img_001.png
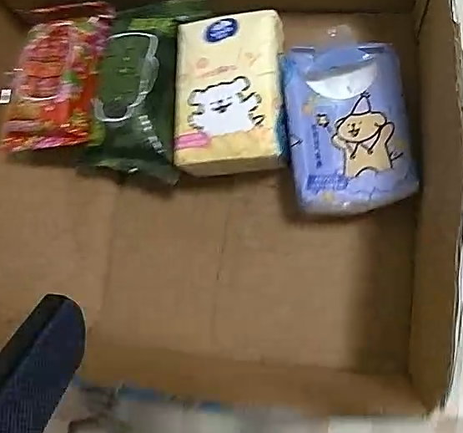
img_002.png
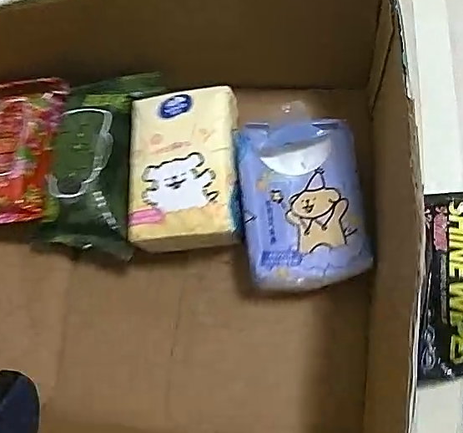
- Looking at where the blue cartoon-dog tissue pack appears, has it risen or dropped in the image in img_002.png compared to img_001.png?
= dropped
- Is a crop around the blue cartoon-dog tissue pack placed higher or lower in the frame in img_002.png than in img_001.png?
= lower
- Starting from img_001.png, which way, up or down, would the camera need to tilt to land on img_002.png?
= up
